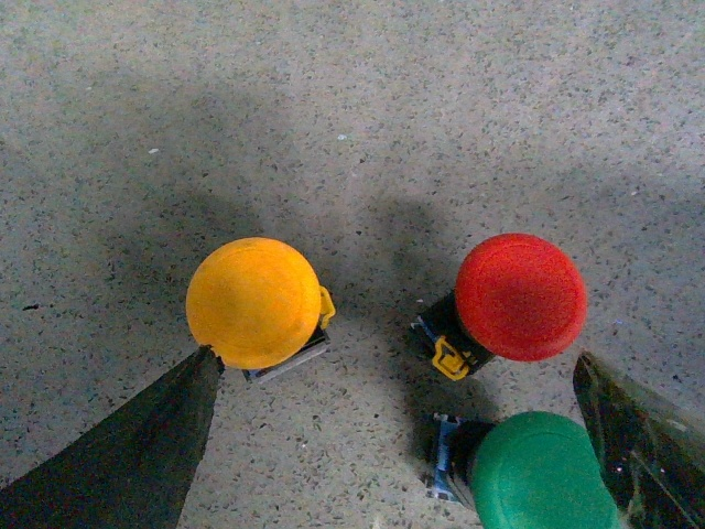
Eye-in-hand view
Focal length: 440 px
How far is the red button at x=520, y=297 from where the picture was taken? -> The camera is 12.3 centimeters from the red button at x=520, y=297.
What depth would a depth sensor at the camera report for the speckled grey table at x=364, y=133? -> That's 22.6 centimeters.
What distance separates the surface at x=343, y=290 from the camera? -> About 20.0 centimeters.
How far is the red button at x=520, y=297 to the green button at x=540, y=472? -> It comes to 4.5 centimeters.
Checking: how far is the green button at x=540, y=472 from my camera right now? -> Depth: 10.2 centimeters.
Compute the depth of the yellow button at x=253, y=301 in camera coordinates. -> I'd estimate 11.8 centimeters.
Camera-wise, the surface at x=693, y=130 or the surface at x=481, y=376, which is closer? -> The surface at x=481, y=376 is closer to the camera.
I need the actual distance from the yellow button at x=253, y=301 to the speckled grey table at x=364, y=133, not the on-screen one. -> Around 13.8 centimeters.
